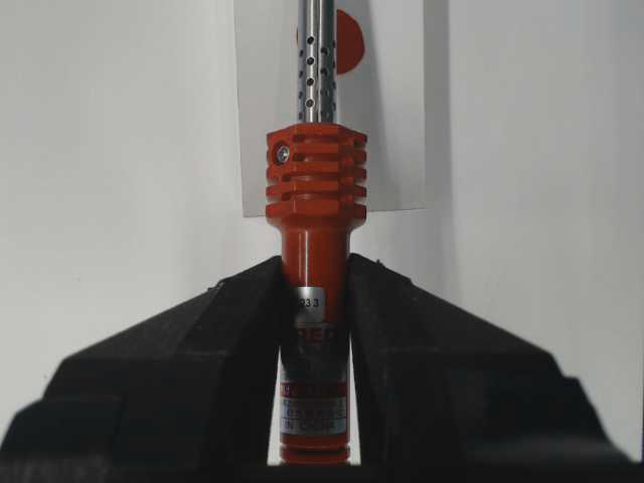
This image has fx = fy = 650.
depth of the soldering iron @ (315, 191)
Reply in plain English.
Maybe 14.7 cm.
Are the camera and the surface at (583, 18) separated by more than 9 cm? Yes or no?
Yes
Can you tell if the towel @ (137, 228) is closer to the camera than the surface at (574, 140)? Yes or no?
I can't tell, because I don't see any towel.
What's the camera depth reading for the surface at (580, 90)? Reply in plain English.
Close to 21.5 cm.
